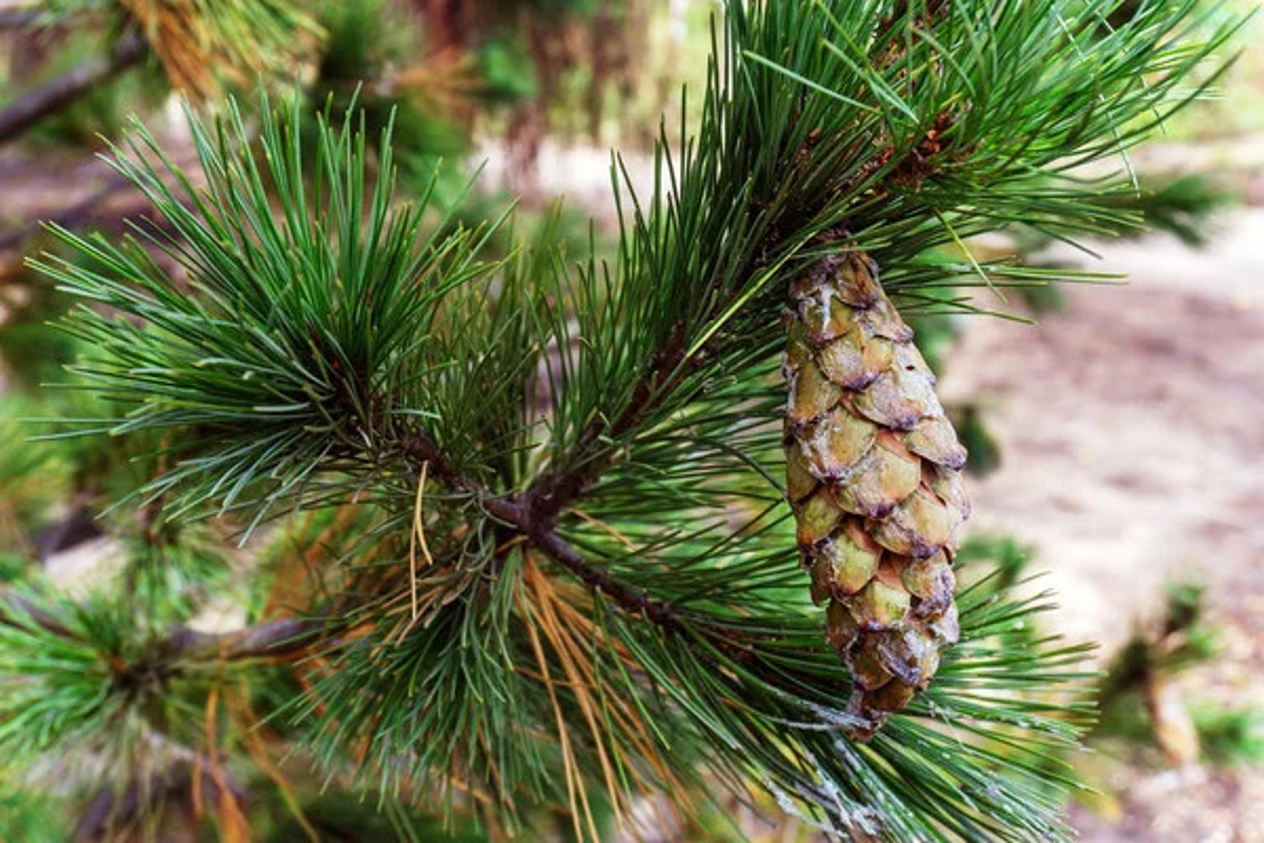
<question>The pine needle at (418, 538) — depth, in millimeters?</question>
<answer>457 millimeters</answer>
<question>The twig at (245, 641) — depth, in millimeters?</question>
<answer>535 millimeters</answer>
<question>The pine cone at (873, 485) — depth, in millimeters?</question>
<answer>376 millimeters</answer>
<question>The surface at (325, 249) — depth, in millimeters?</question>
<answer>379 millimeters</answer>
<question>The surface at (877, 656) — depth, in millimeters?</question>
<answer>387 millimeters</answer>
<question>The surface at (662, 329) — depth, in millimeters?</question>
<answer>421 millimeters</answer>
